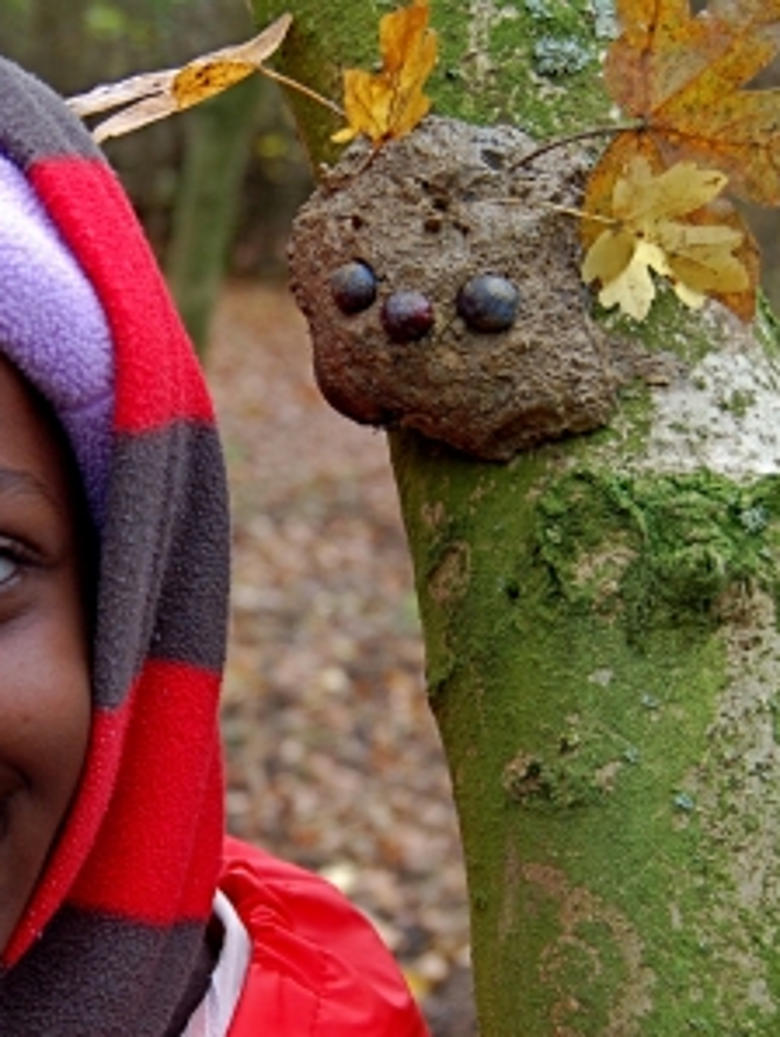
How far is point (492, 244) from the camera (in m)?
0.614
